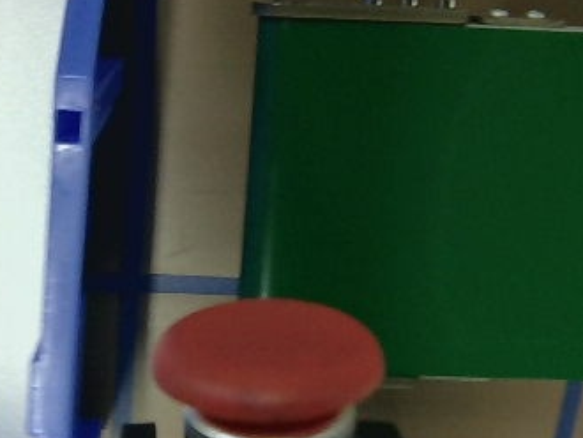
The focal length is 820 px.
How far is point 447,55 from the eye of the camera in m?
0.326

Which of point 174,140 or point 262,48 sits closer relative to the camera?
point 262,48

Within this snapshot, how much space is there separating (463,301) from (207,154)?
13.6 cm

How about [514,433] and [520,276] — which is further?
[514,433]

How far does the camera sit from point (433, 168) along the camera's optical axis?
34.1 cm

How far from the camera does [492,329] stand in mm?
366

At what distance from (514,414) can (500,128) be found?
0.628 feet

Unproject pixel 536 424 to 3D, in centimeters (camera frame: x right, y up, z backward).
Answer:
(13.1, -11.1, -46.6)

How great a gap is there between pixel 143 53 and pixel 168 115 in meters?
0.032

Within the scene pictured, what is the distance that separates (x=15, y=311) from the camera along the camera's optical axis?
37.5 centimetres

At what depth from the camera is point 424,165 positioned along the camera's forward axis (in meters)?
0.340

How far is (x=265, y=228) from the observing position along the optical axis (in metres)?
0.339

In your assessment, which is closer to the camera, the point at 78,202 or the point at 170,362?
the point at 170,362

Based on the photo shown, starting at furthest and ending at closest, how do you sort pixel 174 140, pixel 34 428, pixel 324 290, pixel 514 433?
pixel 514 433
pixel 174 140
pixel 324 290
pixel 34 428

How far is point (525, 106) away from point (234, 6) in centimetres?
13.7

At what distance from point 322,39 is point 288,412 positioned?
8.18 inches

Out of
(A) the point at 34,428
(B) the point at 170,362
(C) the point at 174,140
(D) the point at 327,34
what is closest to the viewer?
(B) the point at 170,362

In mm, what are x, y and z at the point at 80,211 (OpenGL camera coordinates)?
(-67, 2, -254)

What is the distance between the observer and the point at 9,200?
1.174ft

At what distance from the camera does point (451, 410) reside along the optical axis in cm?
45.7

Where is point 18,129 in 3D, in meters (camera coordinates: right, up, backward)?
(-0.120, 0.039, -0.348)

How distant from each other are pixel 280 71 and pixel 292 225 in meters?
0.064

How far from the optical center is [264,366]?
142 millimetres
